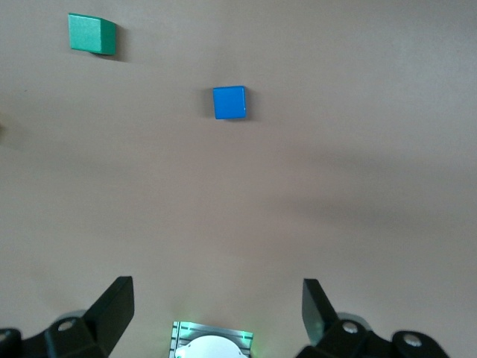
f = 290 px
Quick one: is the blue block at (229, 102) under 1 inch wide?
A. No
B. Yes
A
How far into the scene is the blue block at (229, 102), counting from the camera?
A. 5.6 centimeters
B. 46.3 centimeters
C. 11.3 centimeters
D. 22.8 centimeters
B
